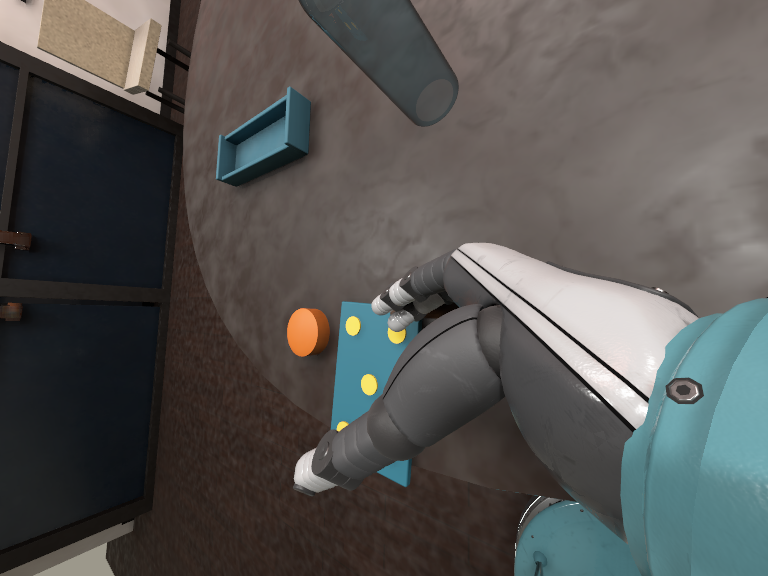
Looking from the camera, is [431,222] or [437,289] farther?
[431,222]

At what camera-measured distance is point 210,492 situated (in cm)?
199.3

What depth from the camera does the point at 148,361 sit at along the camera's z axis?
258.6cm

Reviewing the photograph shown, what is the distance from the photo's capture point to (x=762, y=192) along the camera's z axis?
0.527 feet

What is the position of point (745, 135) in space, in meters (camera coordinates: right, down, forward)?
(0.201, -0.085, 0.166)

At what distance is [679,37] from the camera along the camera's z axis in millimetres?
186

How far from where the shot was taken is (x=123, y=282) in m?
2.467

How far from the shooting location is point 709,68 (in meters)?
0.177

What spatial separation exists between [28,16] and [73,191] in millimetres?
1491

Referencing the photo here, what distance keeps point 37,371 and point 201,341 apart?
1.067 m

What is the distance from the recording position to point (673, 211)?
181 mm

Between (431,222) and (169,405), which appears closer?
(431,222)

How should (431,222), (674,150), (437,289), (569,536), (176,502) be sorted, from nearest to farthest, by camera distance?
(437,289), (674,150), (431,222), (569,536), (176,502)

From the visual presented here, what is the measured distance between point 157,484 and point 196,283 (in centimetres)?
175.5

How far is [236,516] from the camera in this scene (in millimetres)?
1789

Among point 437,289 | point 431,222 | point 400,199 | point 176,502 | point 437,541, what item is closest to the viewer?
point 437,289

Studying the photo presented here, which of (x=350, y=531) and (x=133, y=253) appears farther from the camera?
(x=133, y=253)

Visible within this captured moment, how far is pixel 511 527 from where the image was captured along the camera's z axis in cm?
91.0

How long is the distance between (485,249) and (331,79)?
38.7 cm

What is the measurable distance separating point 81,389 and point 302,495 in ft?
6.750

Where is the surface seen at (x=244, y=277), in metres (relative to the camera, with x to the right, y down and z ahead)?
(-0.221, -0.017, 0.472)

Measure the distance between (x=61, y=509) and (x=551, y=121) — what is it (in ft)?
11.697

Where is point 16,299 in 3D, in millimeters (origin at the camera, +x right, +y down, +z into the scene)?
(-2789, 87, 2261)
